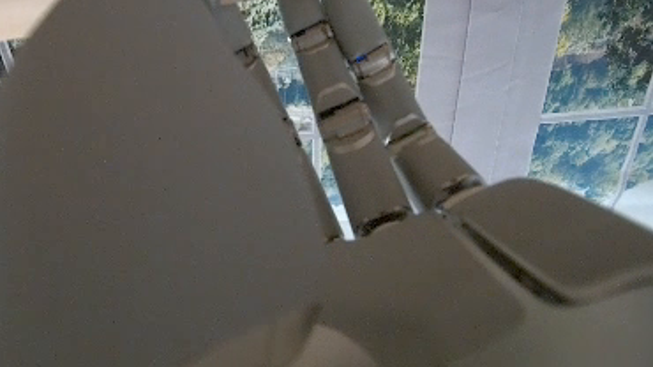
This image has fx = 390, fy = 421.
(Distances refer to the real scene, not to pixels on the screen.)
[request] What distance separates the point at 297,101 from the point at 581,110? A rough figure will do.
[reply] Roughly 34 cm.
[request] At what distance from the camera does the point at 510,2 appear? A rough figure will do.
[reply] About 45 cm.
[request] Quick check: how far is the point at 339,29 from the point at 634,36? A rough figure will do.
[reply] My estimate is 51 cm.
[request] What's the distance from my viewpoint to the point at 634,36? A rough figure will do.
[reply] Roughly 50 cm from the viewpoint.
